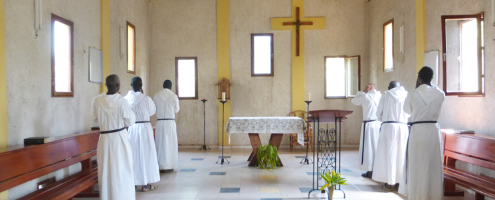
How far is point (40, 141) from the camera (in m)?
3.750
